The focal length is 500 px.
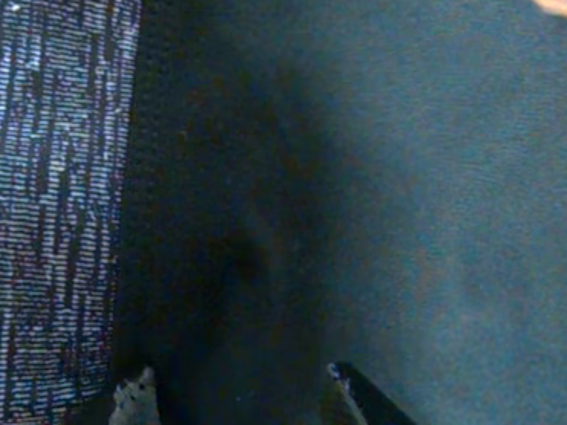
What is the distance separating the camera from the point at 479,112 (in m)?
0.144

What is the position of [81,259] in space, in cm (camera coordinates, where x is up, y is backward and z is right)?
(-1.0, -10.1, -4.2)

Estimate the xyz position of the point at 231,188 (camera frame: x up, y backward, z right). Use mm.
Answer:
(6, -117, -13)

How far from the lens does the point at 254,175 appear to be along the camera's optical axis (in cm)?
12.0

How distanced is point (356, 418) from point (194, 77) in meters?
0.078

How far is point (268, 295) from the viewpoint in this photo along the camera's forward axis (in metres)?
0.121

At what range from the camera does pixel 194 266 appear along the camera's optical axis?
113mm

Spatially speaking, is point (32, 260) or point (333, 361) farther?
point (333, 361)

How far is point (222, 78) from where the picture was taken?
11.5 cm

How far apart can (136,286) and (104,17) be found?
2.27 inches

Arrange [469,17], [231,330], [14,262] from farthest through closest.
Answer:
[469,17], [231,330], [14,262]

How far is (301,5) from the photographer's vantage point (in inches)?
4.66

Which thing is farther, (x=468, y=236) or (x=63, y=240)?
(x=468, y=236)

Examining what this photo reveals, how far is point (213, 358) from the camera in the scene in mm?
114

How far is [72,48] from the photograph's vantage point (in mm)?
99

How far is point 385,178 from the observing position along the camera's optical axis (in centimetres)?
13.3

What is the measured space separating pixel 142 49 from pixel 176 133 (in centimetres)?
1.9

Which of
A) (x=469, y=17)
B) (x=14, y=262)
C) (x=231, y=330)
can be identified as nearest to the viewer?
(x=14, y=262)

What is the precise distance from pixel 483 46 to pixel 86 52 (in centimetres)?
10.6

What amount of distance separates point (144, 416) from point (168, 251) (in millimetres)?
36

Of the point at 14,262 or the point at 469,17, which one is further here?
the point at 469,17

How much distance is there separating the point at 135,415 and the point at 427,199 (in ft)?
0.307

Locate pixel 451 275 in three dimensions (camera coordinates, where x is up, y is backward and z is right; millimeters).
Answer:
(-18, -143, 46)
